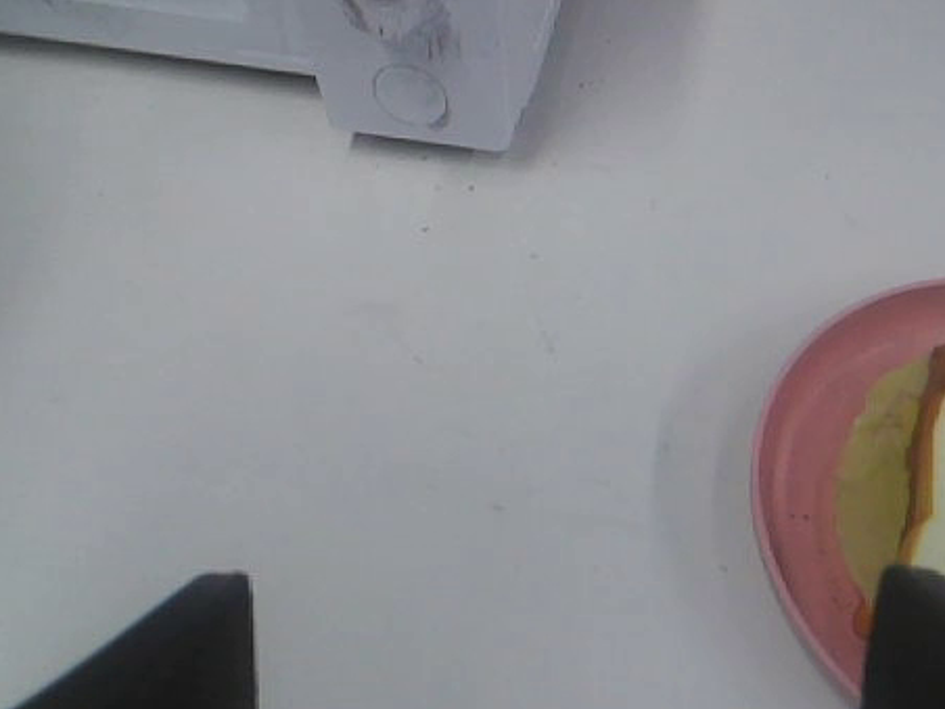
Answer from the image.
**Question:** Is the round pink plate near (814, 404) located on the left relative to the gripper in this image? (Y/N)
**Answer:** N

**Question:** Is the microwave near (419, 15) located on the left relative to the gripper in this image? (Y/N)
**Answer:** Y

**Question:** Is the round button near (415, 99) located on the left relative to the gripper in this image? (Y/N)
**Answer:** Y

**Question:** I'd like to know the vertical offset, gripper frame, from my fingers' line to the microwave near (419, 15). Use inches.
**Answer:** 2 inches up relative to the gripper axis.

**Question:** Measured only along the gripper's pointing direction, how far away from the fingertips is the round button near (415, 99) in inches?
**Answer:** 16 inches.

